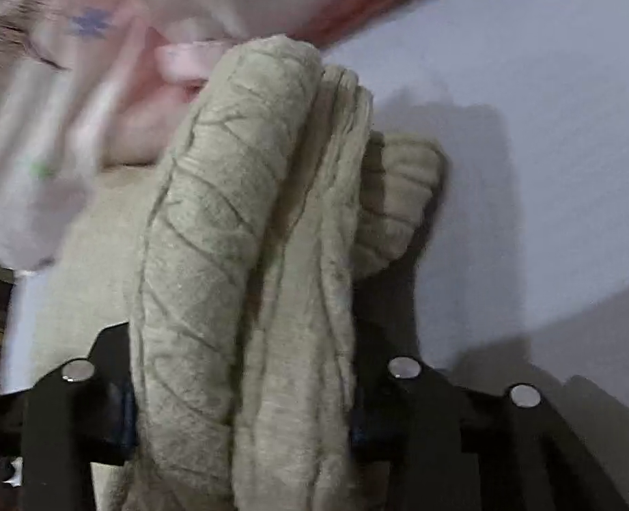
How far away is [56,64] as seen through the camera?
0.21 m

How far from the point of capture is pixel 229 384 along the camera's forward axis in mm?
86

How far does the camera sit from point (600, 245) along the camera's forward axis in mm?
96

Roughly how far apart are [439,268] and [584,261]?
0.05 meters

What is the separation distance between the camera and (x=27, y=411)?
0.06 metres

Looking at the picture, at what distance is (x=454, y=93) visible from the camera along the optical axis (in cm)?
13.9

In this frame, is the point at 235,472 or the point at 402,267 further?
the point at 402,267

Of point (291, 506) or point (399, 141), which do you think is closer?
point (291, 506)

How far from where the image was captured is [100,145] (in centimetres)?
24.8

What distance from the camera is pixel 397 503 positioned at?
0.06m

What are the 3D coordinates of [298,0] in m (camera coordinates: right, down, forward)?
(-0.003, -0.113, 0.163)

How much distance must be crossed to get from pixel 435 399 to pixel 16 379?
61.5 cm

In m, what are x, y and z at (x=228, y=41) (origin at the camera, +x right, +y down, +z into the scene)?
(-0.042, -0.109, 0.191)

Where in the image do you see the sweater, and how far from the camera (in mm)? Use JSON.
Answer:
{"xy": [237, 235], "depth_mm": 87}

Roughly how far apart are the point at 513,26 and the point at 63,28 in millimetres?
251

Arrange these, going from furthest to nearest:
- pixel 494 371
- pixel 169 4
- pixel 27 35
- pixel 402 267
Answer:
1. pixel 27 35
2. pixel 169 4
3. pixel 402 267
4. pixel 494 371

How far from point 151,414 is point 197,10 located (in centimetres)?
18.0

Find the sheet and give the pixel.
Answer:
[619, 85]

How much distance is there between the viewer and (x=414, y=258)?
13.8 centimetres
